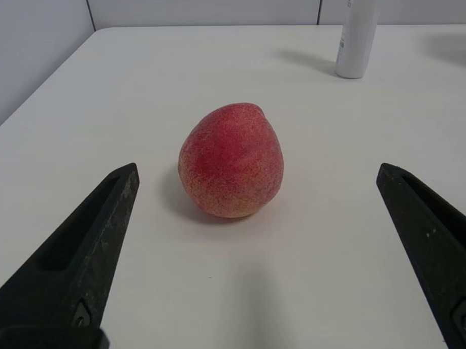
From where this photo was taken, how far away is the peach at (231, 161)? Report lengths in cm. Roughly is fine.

About 20 cm.

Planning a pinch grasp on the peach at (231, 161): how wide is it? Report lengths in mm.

roughly 69 mm

